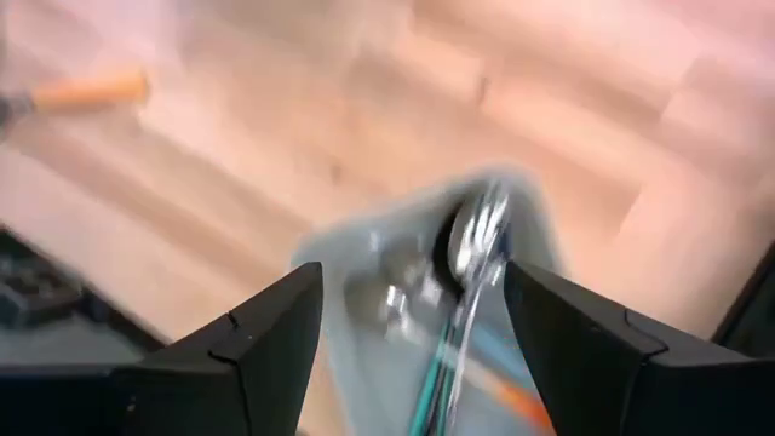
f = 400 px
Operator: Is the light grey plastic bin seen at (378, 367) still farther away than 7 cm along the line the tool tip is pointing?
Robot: Yes.
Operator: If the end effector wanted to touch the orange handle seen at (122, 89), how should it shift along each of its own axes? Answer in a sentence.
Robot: Shift 22.5 cm left, 4.0 cm up and 23.7 cm forward.
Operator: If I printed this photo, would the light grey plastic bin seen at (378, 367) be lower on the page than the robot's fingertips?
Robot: Yes.
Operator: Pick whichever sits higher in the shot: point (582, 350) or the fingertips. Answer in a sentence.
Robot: The fingertips are higher in the shot.
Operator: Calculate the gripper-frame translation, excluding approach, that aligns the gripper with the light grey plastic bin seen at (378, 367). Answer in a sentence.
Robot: Adjust 1.6 cm left and 14.7 cm down.
